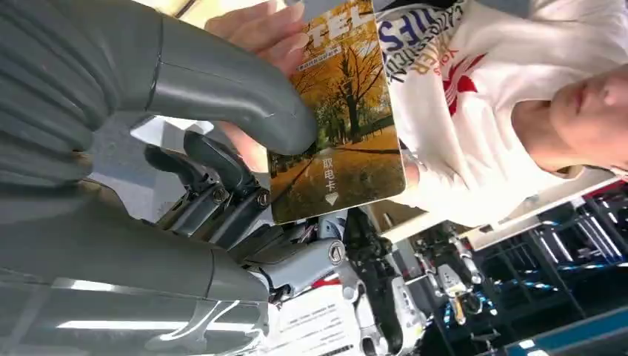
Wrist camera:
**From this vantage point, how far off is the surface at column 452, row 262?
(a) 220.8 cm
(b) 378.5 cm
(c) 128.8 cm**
b

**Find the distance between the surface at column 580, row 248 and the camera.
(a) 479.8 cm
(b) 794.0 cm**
a

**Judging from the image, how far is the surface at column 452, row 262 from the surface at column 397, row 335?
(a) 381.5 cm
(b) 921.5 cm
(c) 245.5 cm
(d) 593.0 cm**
c

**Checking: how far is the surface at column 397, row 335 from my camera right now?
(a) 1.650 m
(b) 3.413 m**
a

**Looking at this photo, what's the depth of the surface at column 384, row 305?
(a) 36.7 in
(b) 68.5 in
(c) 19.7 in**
b

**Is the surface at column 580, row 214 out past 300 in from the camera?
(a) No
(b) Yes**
a

